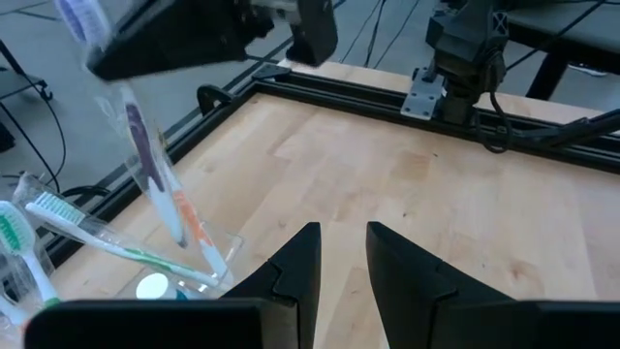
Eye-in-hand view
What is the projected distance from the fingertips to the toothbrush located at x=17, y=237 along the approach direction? 5.8 centimeters.
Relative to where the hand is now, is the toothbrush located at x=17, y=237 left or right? Left.
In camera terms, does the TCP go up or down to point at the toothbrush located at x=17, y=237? Down.
